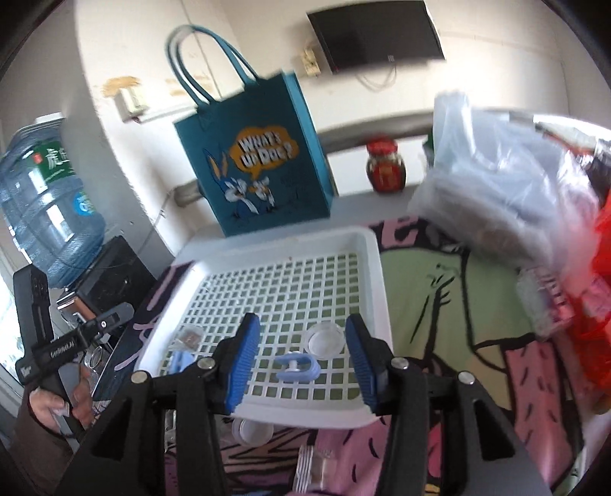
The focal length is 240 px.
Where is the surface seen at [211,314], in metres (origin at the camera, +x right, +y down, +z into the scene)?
(-0.132, 0.084, 0.315)

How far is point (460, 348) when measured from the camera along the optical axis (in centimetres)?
17.4

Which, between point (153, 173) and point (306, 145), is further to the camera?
point (153, 173)

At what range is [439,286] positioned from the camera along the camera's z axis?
23.8 cm

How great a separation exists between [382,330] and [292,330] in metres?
0.10

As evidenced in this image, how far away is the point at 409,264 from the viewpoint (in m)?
0.28

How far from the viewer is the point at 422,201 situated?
31.7 cm

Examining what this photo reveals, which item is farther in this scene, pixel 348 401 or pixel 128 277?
pixel 128 277

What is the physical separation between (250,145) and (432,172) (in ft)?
1.09

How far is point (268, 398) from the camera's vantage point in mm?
194

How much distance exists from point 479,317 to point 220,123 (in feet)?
1.68

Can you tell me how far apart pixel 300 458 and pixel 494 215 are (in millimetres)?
331

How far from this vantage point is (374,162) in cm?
42.5

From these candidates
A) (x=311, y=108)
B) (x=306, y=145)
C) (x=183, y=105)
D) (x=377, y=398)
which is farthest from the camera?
(x=311, y=108)

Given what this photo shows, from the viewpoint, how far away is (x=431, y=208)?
0.30 metres

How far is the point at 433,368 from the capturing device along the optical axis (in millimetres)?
173

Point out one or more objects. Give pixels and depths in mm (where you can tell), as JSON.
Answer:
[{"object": "wrapped cube", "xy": [191, 338], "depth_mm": 288}, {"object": "clear round lid", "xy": [325, 340]}, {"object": "water bottle", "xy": [46, 206]}, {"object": "red jar", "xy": [386, 166], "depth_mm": 413}]

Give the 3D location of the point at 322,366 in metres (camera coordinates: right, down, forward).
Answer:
(0.019, 0.104, 0.207)
